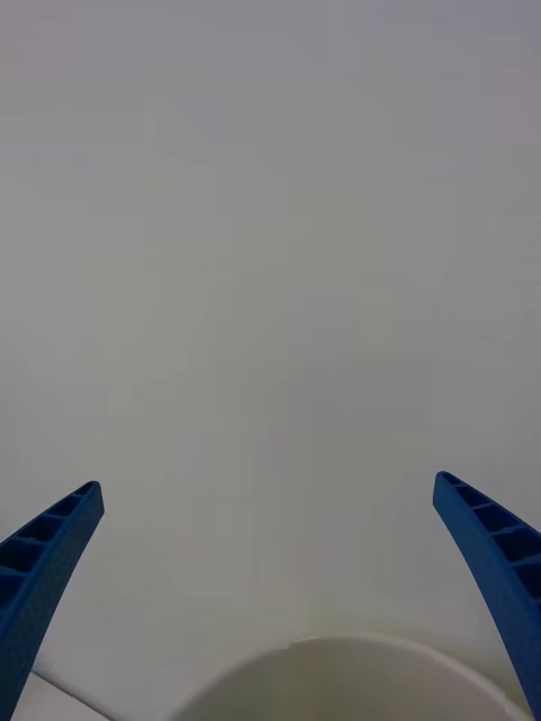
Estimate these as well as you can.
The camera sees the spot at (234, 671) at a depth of 278 mm.
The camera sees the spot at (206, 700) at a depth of 266 mm.
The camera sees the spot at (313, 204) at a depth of 235 mm.
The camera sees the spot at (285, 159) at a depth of 238 mm.
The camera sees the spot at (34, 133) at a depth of 328 mm.
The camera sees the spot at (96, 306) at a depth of 337 mm.
